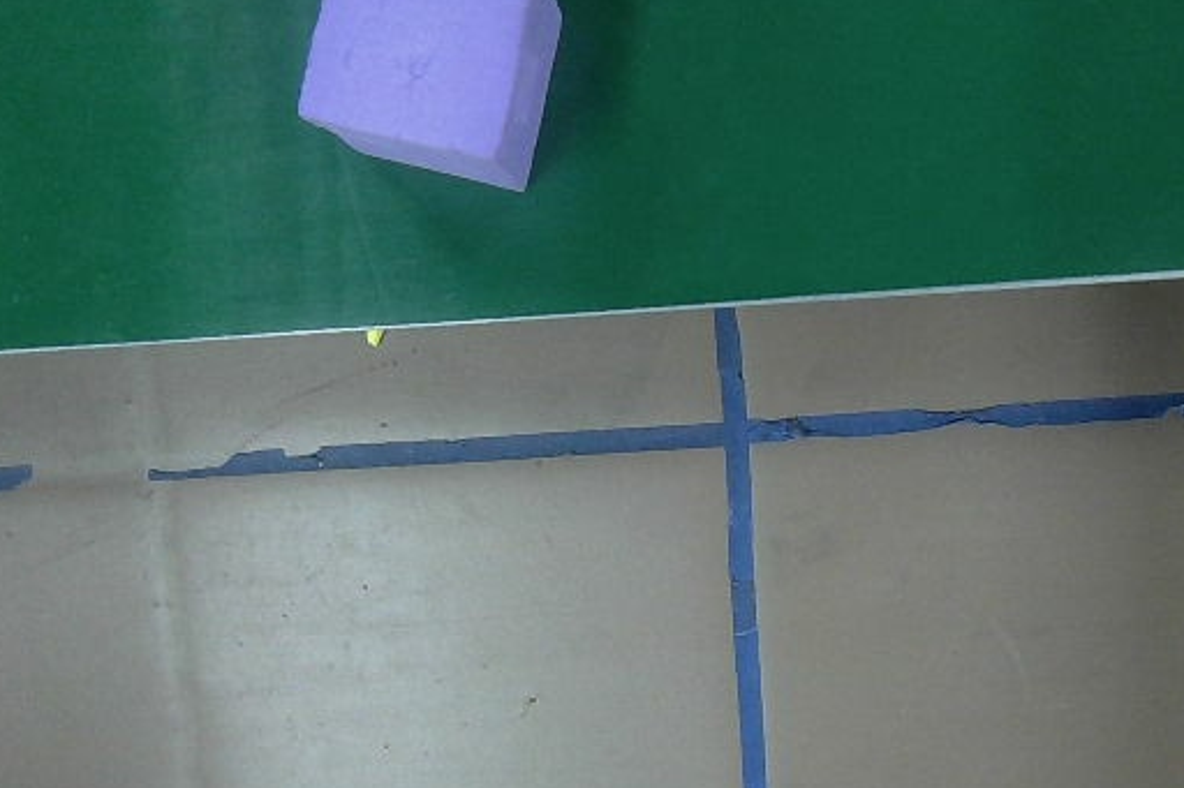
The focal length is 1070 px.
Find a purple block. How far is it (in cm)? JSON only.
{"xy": [431, 49], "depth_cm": 32.0}
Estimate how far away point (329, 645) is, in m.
0.47
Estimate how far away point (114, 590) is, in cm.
46.7
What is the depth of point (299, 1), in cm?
36.1
